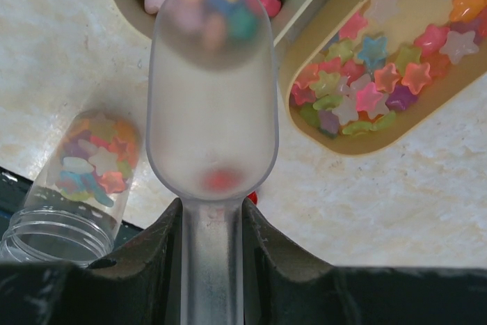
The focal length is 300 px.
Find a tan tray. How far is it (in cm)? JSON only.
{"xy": [403, 27], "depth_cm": 20.4}
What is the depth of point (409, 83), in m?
0.214
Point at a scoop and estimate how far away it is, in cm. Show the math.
Location: (213, 106)
Edges: (148, 157), (275, 157)
Apparent span = 275 − 148 = 127 px
Physical span ≈ 5.1 cm
Distance from the camera = focal length × physical span / apparent span = 300 × 5.1 / 127 = 12.0 cm
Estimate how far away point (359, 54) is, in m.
0.211
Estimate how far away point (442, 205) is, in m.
0.344
